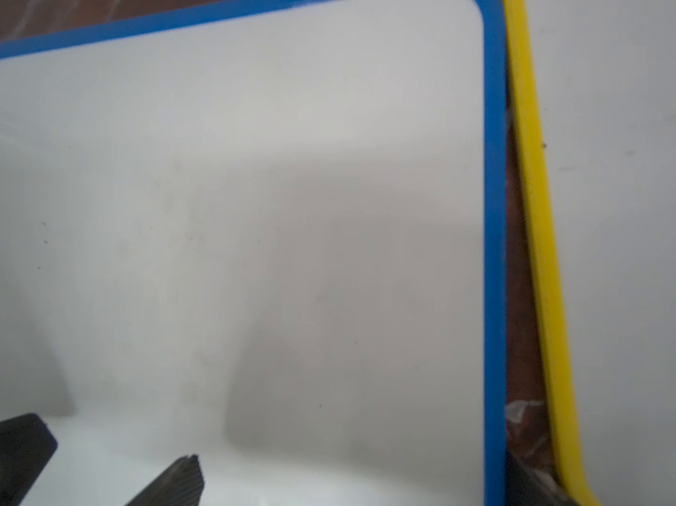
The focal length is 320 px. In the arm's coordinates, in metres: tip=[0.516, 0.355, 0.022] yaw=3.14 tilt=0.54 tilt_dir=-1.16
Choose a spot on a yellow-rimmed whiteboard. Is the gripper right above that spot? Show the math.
Yellow-rimmed whiteboard: pixel (669, 165)
Spot straight below the gripper: (357, 454)
Error right in the picture: about 0.087 m
Error up in the picture: about 0.083 m
Picture right, in the arm's axes = (cos(yaw), sin(yaw)) = (cos(3.14), sin(3.14)) = (-1.000, 0.002)
Picture up, in the arm's axes = (-sin(yaw), cos(yaw)) = (-0.002, -1.000)
Move = error right * picture right + error up * picture up = 0.087 * (-1.000, 0.002) + 0.083 * (-0.002, -1.000) = (-0.087, -0.083) m
New position = tip + move = (0.516, 0.355) + (-0.087, -0.083) = (0.429, 0.272) m
Length of the move = sqrt((-0.087)^2 + (-0.083)^2) = 0.120 m
Lined up (within 0.02 m)? 0.120 >= 0.02, so no
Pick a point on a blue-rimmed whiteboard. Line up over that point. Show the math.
Blue-rimmed whiteboard: pixel (232, 291)
Spot straight below the gripper: (357, 454)
Error right in the picture: about -0.046 m
Error up in the picture: about 0.050 m
Picture right, in the arm's axes = (cos(yaw), sin(yaw)) = (cos(3.14), sin(3.14)) = (-1.000, 0.002)
Picture up, in the arm's axes = (-sin(yaw), cos(yaw)) = (-0.002, -1.000)
Move = error right * picture right + error up * picture up = -0.046 * (-1.000, 0.002) + 0.050 * (-0.002, -1.000) = (0.046, -0.050) m
New position = tip + move = (0.516, 0.355) + (0.046, -0.050) = (0.562, 0.305) m
Length of the move = sqrt(0.046^2 + (-0.050)^2) = 0.068 m
Lined up to begin with (within 0.02 m)? 0.068 >= 0.02, so no
